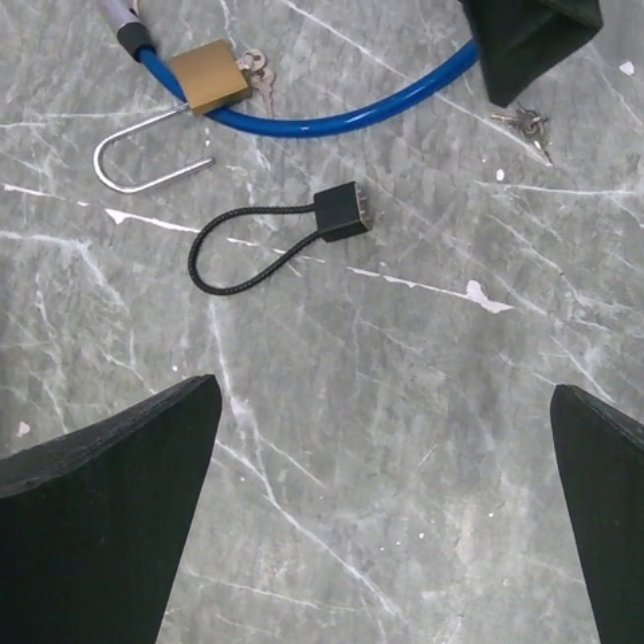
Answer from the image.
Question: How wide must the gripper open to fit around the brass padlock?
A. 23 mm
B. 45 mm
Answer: B

